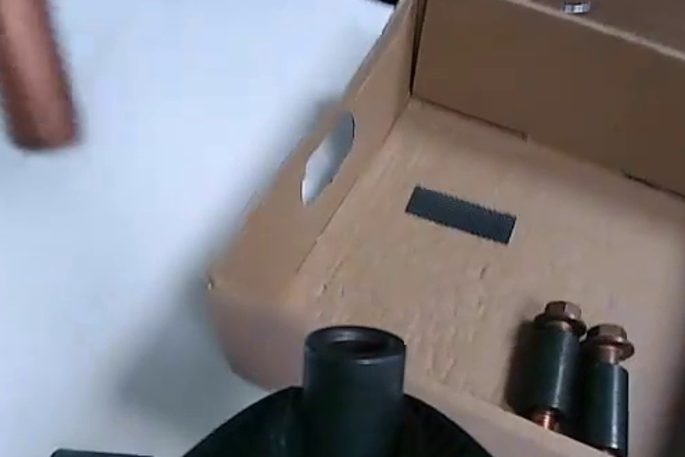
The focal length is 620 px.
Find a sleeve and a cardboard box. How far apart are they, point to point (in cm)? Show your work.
Sleeve: at (353, 407), depth ~ 12.4 cm
Cardboard box: at (568, 87), depth ~ 28.3 cm
Offset in the image plane ~ 15.4 cm
Depth offset = 28.3 - 12.4 = 15.9 cm
Distance = sqrt(offset in the image plane**2 + depth offset**2) = sqrt(15.4**2 + 15.9**2) = 22.1 cm
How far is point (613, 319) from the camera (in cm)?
26.6
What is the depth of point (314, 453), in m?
0.130
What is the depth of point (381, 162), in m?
0.305
